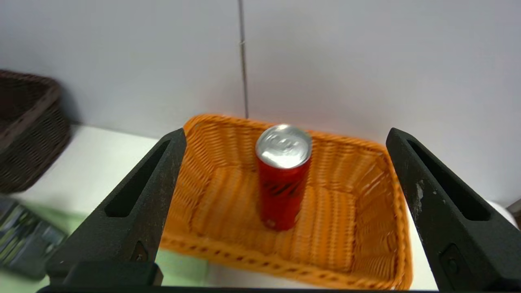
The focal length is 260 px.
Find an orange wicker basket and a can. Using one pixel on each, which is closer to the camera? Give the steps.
Orange wicker basket: pixel (344, 249), depth ≈ 34.0 cm
Can: pixel (283, 147), depth ≈ 25.6 cm
Depths: 25.6 < 34.0
Closer: can
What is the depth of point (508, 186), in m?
0.373
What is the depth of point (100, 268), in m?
0.061
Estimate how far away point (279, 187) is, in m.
0.268
